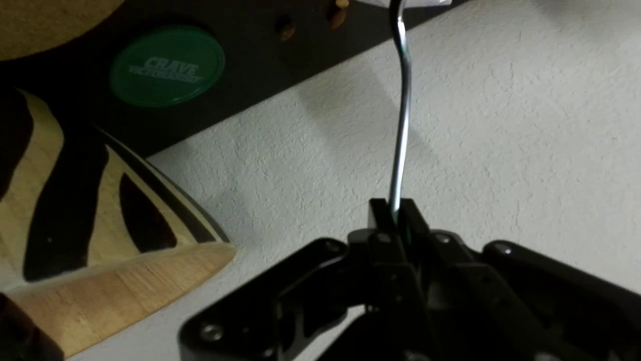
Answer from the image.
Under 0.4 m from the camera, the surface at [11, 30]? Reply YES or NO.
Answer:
YES.
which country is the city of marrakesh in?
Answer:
marrakesh is in morocco.
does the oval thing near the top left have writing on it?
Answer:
yes, it has pale lettering on it that includes the word crave.
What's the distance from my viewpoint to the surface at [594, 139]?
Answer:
0.397 m.
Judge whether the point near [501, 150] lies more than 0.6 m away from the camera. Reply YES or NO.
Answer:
NO.
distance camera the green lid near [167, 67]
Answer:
0.281 m.
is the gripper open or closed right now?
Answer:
it's closed around the thin metal handle.
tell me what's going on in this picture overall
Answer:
a black gripper is holding a thin, shiny metal utensil over a rough white surface. along the top left there's a dark area with a green oval item, a tan rounded thing and a few small brown bits. on the left is a wooden-looking object with bold dark stripes.
